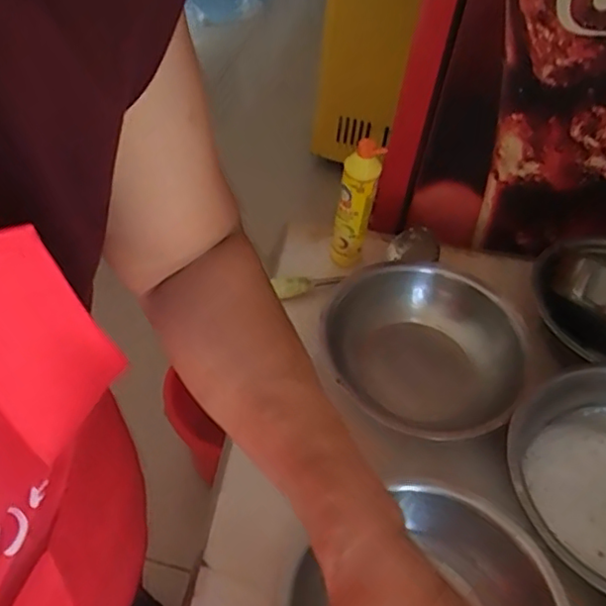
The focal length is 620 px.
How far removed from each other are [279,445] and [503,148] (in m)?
0.861

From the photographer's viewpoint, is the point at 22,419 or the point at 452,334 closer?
the point at 22,419

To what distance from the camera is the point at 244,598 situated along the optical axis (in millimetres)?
713

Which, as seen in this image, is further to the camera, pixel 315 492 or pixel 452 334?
pixel 452 334

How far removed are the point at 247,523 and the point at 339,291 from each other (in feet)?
1.468

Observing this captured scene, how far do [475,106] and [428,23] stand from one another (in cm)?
16.1

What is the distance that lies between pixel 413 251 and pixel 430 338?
172mm

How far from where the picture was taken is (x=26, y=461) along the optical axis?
0.844 feet

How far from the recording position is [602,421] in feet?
2.899

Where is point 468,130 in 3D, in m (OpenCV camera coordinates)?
(0.285, -0.297, 1.065)

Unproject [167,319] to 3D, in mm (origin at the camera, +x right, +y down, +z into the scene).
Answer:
(-80, 10, 369)

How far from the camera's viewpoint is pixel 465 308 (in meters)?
0.991

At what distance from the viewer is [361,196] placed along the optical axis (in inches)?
38.07

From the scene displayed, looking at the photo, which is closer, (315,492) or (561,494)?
(315,492)

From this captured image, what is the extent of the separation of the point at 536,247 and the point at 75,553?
0.954 m

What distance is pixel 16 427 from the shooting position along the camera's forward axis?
0.792 feet

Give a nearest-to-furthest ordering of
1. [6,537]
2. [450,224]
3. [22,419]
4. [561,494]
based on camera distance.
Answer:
1. [22,419]
2. [6,537]
3. [561,494]
4. [450,224]

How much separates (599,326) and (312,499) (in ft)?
2.389

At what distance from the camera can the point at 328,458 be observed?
0.990 feet

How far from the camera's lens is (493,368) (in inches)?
36.75

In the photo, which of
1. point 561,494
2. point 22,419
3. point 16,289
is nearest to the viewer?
point 16,289

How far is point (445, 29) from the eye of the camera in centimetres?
93.3

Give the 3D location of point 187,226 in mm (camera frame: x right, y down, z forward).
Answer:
(-63, -42, 338)
